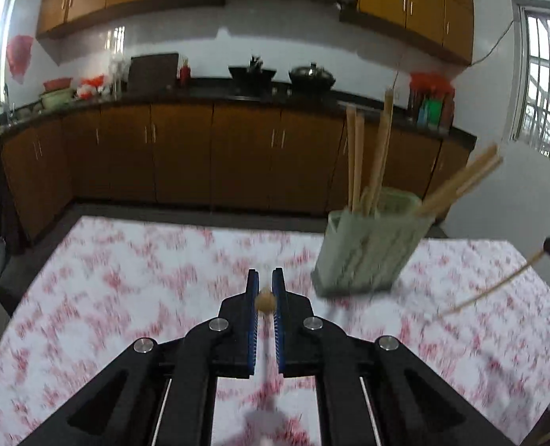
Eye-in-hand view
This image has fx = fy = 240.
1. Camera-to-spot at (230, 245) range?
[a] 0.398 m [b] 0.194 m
[a]
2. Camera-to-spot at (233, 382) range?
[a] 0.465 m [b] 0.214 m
[b]
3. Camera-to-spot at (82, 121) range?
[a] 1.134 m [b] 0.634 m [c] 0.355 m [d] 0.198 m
[a]
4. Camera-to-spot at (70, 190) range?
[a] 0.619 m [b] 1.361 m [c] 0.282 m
[b]
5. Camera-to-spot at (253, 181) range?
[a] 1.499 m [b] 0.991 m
[a]
